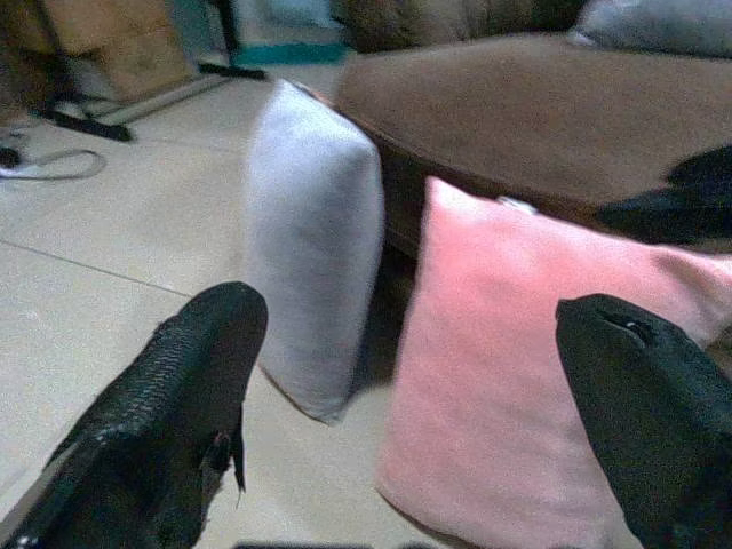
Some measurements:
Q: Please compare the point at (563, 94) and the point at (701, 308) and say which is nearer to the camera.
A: point at (701, 308)
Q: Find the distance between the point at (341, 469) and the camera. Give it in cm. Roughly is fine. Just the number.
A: 61
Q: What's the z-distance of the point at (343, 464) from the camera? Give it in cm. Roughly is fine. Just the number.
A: 62
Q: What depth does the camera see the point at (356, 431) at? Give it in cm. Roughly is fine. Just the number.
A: 65
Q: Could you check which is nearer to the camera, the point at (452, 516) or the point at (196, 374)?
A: point at (196, 374)
